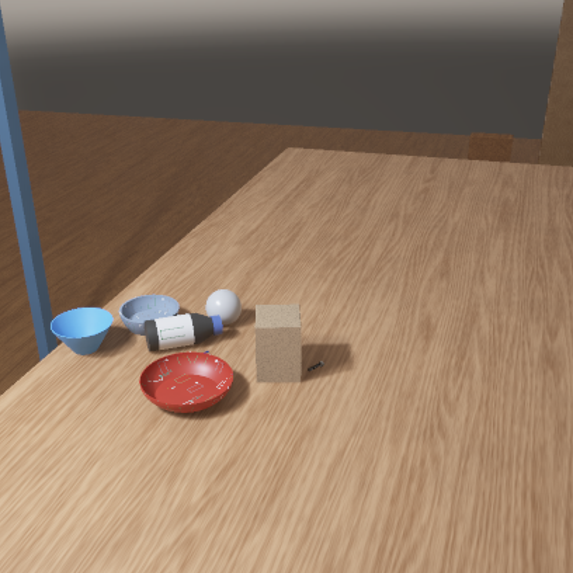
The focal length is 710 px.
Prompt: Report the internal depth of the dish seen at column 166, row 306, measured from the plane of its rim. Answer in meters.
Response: 0.023

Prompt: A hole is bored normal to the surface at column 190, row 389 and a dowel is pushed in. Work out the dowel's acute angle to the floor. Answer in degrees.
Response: 90

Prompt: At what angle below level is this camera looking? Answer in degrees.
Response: 26

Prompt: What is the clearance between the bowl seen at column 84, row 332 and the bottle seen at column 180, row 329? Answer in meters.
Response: 0.047

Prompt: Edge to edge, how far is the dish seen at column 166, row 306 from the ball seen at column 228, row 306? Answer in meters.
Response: 0.043

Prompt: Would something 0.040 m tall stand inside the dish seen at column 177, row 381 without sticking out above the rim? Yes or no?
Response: no

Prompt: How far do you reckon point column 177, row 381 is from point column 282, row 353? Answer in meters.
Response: 0.152

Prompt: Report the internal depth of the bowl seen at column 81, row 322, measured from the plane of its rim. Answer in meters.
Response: 0.041

